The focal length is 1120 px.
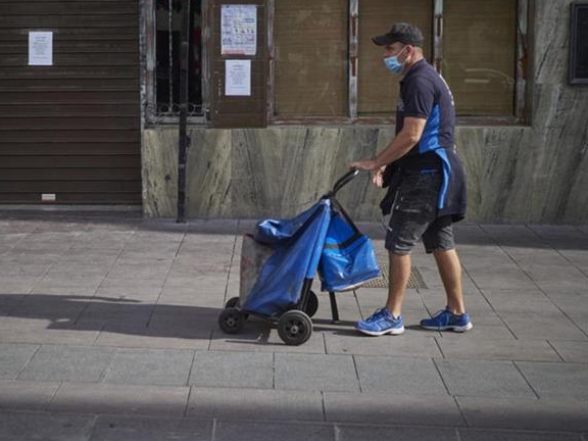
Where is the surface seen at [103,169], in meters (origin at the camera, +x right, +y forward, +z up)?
(-2.09, 12.20, 0.55)

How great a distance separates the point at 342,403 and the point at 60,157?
23.6 ft

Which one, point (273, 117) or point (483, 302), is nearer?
point (483, 302)

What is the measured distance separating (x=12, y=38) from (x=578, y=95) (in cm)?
601

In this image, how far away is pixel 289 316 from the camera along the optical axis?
6849mm

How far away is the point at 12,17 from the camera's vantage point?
39.3 ft

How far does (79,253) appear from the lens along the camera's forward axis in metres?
9.83

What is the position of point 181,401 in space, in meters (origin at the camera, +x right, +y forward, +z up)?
(-0.59, 5.79, -0.94)

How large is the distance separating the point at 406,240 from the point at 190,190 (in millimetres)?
4867

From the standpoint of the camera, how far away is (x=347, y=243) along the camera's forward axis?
7070 mm

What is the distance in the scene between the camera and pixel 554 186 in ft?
38.0

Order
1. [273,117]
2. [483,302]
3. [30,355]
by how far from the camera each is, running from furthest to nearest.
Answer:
[273,117], [483,302], [30,355]

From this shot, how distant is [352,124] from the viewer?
11664mm

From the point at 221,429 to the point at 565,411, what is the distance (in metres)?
1.79

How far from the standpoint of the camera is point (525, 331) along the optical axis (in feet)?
24.4

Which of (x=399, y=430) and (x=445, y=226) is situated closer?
(x=399, y=430)

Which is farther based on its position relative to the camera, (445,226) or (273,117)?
(273,117)

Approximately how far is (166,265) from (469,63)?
426 cm

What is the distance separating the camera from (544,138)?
1154cm

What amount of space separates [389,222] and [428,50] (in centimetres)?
493

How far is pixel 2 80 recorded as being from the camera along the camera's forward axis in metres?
12.1

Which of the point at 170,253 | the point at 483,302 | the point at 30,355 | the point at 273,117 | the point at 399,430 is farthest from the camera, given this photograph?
the point at 273,117

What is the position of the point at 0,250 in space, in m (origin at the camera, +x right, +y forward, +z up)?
(-2.62, 9.91, -0.27)
